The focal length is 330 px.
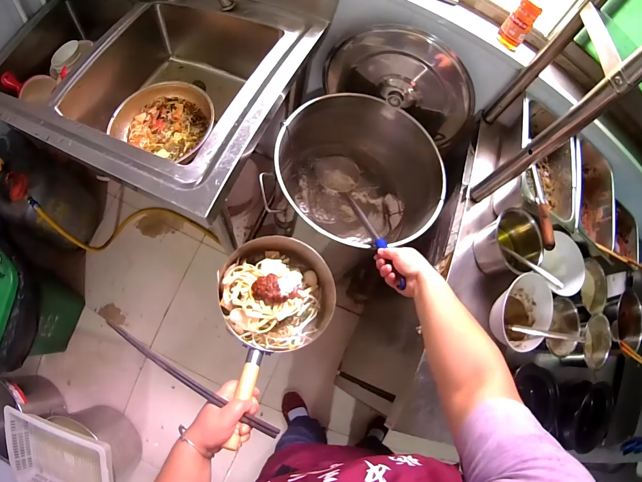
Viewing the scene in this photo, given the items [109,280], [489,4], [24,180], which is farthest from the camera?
[109,280]

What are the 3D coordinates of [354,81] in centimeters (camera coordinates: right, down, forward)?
(9.0, -42.4, 81.0)

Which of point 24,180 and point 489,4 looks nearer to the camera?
point 489,4

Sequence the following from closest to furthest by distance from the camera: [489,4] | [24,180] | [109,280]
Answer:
1. [489,4]
2. [24,180]
3. [109,280]

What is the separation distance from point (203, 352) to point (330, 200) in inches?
32.81

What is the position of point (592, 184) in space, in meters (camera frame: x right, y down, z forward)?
(0.805, -0.162, 0.721)

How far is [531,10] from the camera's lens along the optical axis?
505 mm

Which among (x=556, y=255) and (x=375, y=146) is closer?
(x=556, y=255)

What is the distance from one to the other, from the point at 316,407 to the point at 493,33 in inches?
55.83

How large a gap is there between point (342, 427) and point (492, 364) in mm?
1205

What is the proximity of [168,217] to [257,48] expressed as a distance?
3.017ft

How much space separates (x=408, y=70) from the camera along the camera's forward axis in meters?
1.08

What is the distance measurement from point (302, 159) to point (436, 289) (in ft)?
2.10

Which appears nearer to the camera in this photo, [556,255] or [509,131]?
[556,255]

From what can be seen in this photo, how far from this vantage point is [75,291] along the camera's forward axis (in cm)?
120.9

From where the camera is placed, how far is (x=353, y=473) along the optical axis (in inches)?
9.72

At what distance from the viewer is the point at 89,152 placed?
48.1cm

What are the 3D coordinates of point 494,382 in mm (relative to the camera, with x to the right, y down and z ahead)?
(206, 169, 330)

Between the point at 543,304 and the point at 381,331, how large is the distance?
528 mm

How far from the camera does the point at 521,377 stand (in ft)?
1.87

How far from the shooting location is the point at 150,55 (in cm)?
77.8

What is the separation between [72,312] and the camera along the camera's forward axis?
46.45 inches

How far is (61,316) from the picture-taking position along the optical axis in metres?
1.09
